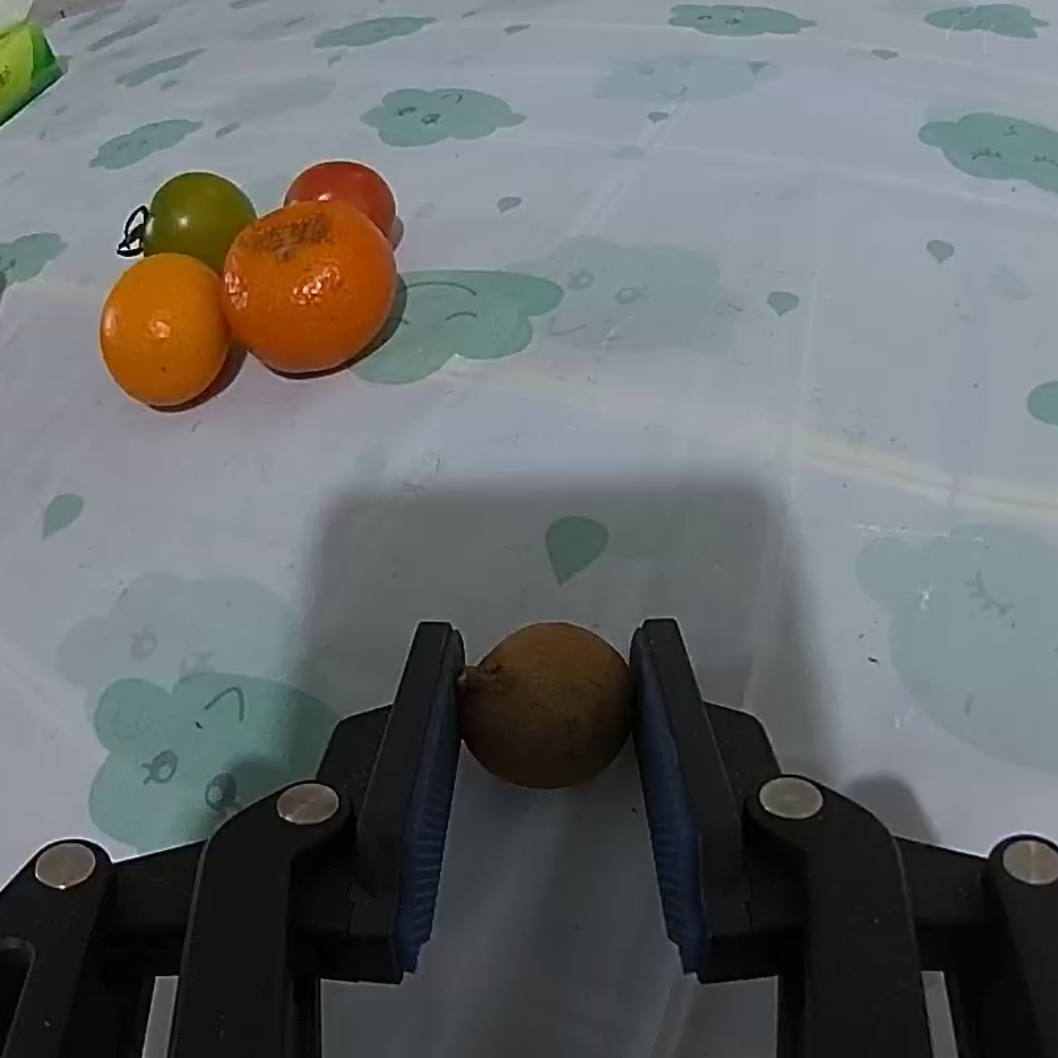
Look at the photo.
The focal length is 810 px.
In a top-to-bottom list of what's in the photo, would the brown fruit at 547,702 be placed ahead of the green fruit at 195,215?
no
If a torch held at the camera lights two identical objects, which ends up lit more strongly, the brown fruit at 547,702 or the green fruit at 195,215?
the brown fruit
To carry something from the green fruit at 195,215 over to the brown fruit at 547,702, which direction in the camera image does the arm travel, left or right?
right
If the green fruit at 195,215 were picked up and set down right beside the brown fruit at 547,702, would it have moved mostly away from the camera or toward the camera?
toward the camera
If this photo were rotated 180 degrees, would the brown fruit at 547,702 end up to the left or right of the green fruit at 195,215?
left
